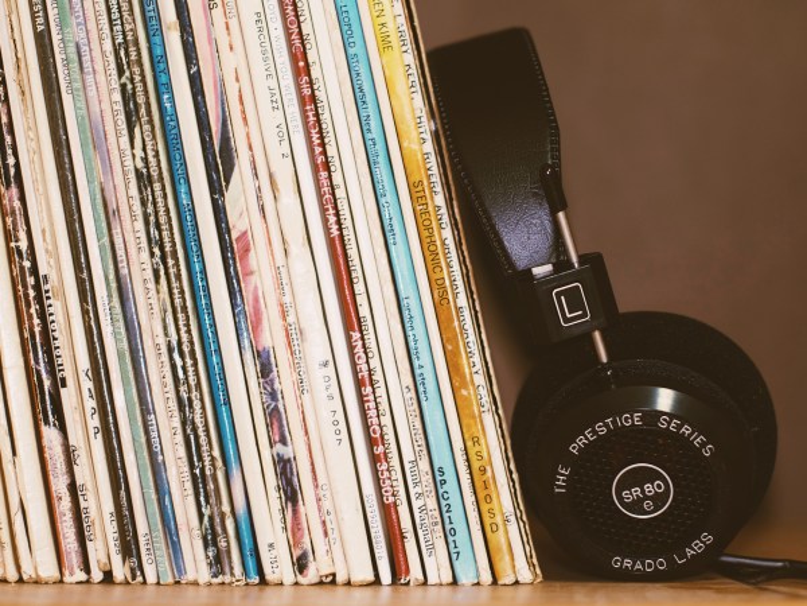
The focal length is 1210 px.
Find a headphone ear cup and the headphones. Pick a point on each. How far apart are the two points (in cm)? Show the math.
Headphone ear cup: at (631, 369), depth ≈ 34.7 cm
Headphones: at (599, 369), depth ≈ 35.0 cm
Difference across the image ≈ 0.9 cm
Depth difference = 35.0 - 34.7 = 0.3 cm
Straight-line distance = √(difference across the image² + depth difference²) = √(0.9² + 0.3²) = 0.9 cm
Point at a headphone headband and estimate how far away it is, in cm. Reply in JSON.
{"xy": [502, 140], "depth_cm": 35.6}
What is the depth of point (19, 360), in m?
0.366
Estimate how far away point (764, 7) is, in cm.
41.0
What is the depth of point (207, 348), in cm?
35.8
